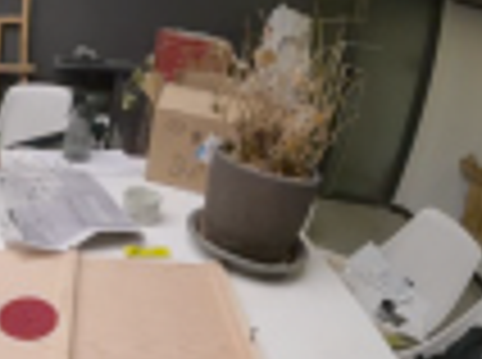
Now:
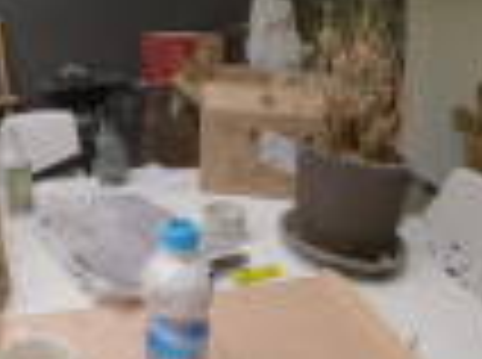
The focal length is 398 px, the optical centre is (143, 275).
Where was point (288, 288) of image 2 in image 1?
[167, 268]
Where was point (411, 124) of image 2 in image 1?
[417, 164]
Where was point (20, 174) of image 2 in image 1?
out of view
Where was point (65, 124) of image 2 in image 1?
[62, 101]
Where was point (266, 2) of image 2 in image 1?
[284, 17]
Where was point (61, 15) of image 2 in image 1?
out of view
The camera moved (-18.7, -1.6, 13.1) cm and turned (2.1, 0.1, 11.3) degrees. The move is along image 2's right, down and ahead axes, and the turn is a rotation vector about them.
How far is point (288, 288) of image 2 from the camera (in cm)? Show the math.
In image 1: (167, 268)
Lens distortion: too large to triangulate
Estimated depth ≈ 60.8 cm
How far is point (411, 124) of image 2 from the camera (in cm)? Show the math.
In image 1: (417, 164)
Lens distortion: too large to triangulate
Estimated depth ≈ 317.3 cm
